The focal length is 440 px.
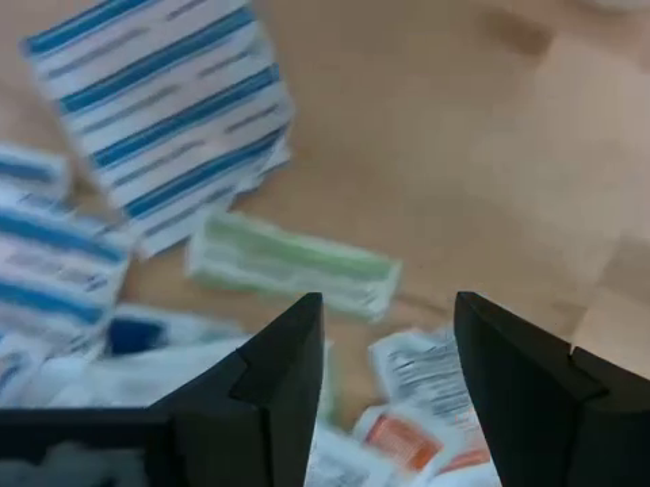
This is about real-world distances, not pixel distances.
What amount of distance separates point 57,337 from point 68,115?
0.209ft

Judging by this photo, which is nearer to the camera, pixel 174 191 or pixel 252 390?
pixel 252 390

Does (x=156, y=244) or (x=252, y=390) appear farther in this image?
(x=156, y=244)

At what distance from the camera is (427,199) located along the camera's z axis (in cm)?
13.0

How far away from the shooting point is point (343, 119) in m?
0.128

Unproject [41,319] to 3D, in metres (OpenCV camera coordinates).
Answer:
(-0.082, 0.022, 0.133)

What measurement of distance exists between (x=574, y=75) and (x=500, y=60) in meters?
0.023

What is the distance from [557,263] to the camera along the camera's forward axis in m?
0.132

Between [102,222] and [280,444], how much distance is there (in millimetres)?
95

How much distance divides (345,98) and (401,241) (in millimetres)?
45

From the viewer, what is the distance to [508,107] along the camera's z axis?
0.409ft

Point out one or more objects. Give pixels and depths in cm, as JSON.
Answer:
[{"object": "red-printed packet", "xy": [400, 433], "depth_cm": 14.2}, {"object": "blue-striped packet", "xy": [165, 110], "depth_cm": 12.7}, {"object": "green strip", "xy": [295, 259], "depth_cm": 13.5}]

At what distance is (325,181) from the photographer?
13.1 cm

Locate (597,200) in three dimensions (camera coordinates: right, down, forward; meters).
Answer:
(0.083, -0.013, 0.128)

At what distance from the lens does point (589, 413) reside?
54mm

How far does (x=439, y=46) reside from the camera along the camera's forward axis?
0.123 m

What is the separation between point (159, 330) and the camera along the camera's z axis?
5.32 inches
